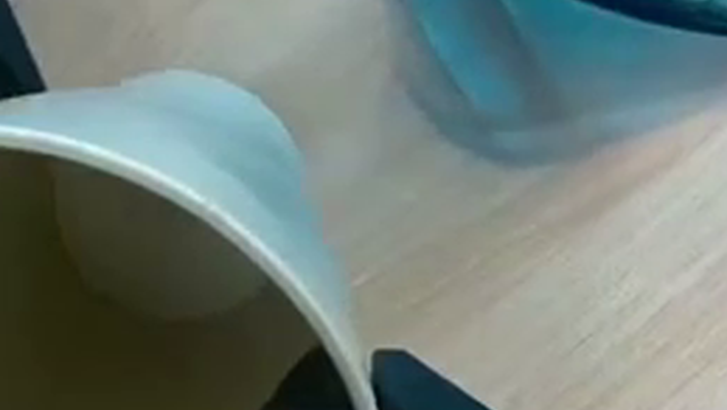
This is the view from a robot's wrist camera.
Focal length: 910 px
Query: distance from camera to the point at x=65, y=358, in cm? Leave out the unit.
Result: 16.4
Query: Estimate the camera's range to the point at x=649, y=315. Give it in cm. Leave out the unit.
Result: 22.6
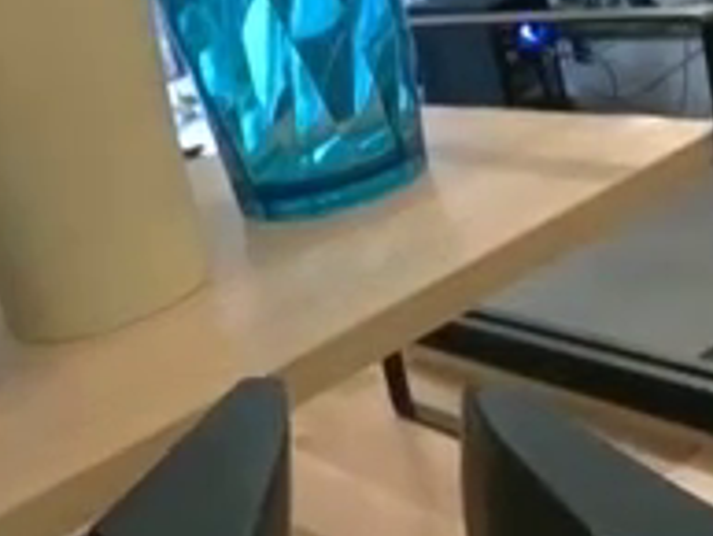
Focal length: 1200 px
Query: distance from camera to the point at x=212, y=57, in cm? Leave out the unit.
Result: 35.2
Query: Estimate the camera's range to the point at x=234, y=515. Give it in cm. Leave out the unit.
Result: 7.6
